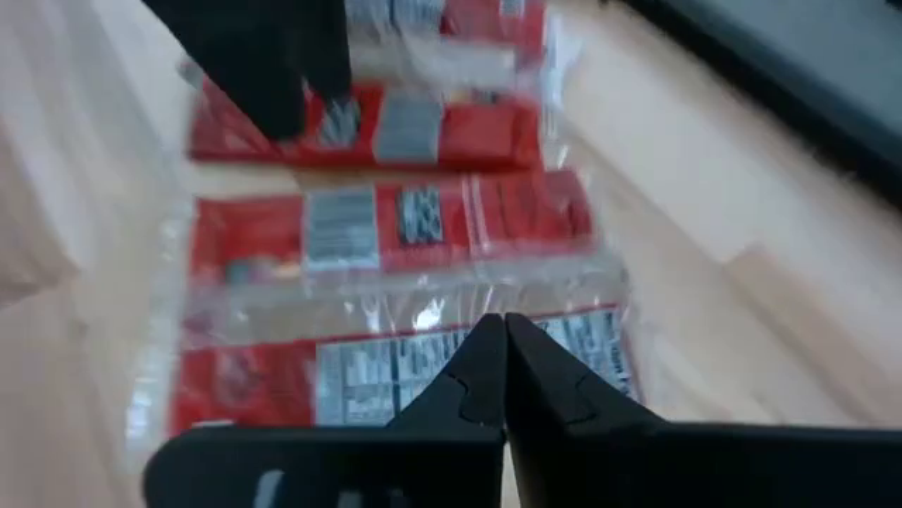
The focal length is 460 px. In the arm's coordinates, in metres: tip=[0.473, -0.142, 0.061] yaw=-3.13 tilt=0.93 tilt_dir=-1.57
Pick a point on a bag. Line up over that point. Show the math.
Bag: pixel (410, 359)
Spot straight below the gripper: (482, 405)
Error right in the image: about -0.025 m
Error up in the image: about 0.011 m
Image right, in the arm's axes = (cos(yaw), sin(yaw)) = (cos(-3.13), sin(-3.13)) = (-1.000, -0.012)
Image up, in the arm's axes = (-sin(yaw), cos(yaw)) = (0.012, -1.000)
Move = error right * image right + error up * image up = -0.025 * (-1.000, -0.012) + 0.011 * (0.012, -1.000) = (0.025, -0.011) m
Goal = tip + move = (0.473, -0.142) + (0.025, -0.011) = (0.498, -0.153) m
Length of the move = sqrt(0.025^2 + (-0.011)^2) = 0.027 m
Lined up already (within 0.02 m)? 0.027 >= 0.02, so no
